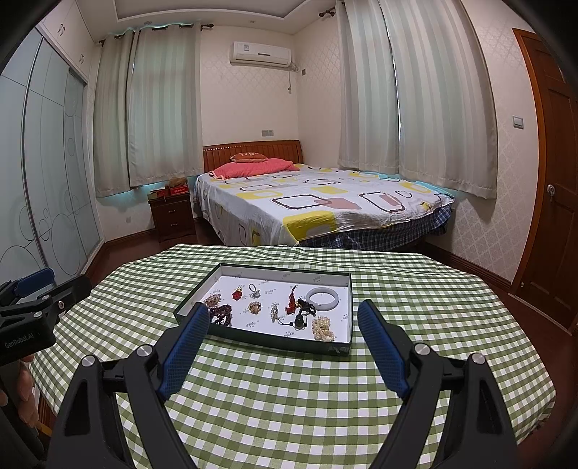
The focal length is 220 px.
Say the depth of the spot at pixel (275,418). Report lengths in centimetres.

22.7 cm

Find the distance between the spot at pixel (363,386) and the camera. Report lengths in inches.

10.2 in

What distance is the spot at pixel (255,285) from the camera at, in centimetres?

52.2 cm

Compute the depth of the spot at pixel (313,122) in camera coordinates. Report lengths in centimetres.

256.3 cm

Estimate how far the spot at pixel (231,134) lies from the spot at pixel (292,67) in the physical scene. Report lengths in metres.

1.401 m

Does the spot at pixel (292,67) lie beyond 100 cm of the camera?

yes

